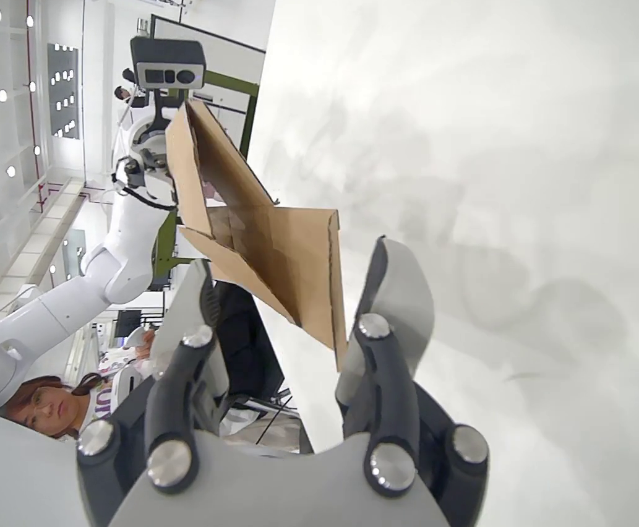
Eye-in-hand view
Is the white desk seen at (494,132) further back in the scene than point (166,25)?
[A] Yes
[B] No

B

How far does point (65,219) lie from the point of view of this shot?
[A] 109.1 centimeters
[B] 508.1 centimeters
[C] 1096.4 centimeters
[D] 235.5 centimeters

B

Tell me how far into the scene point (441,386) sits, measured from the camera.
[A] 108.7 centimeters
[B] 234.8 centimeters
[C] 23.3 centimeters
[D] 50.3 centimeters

C

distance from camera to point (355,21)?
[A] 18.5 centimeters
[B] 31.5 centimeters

B

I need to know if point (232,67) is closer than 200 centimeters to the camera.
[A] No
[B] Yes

B

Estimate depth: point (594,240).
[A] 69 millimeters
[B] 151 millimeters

B

